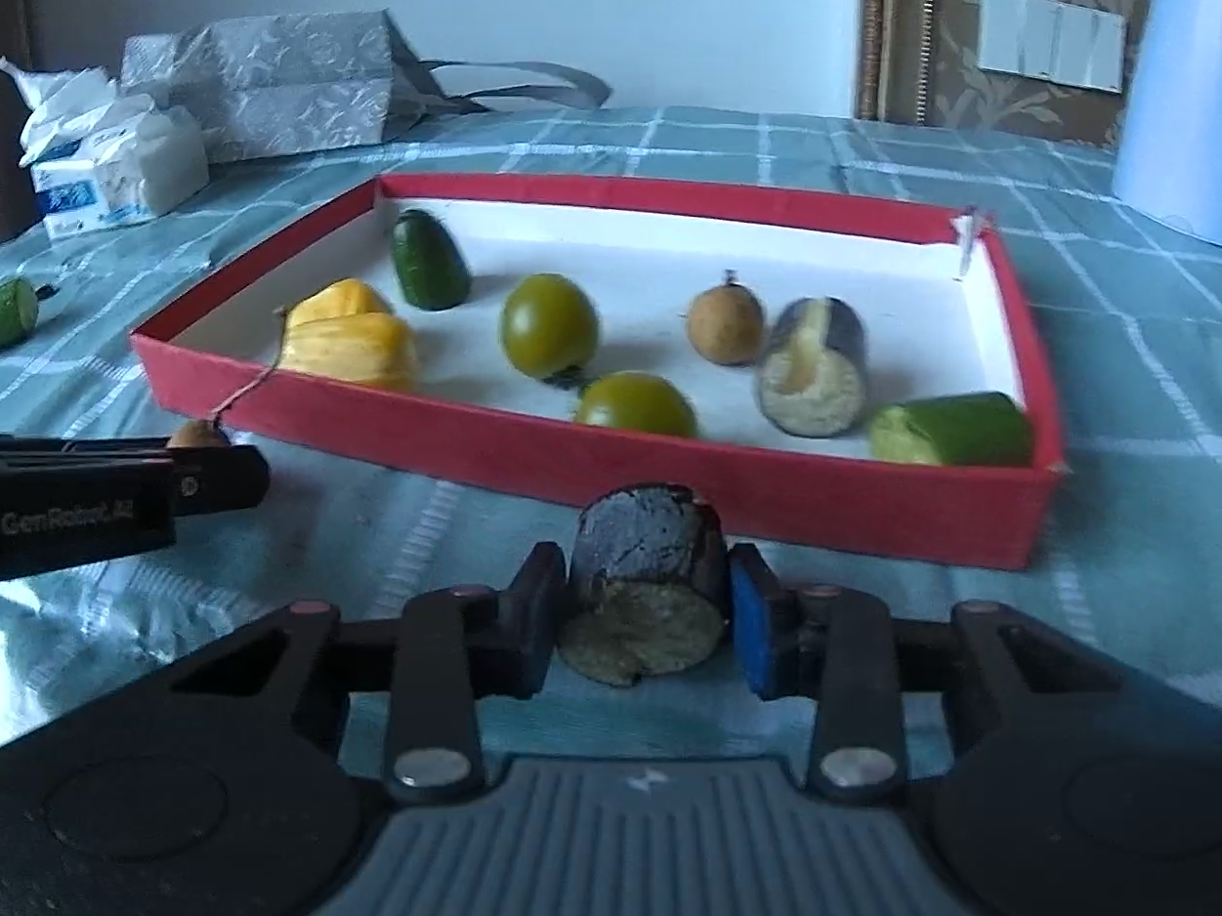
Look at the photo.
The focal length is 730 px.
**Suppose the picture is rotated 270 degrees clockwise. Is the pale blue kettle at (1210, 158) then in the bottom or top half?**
top

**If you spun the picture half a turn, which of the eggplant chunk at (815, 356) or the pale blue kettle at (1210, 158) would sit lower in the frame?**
the pale blue kettle

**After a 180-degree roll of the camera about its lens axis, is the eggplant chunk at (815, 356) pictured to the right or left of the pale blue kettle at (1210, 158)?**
right

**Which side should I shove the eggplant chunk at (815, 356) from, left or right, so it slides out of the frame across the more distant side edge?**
right

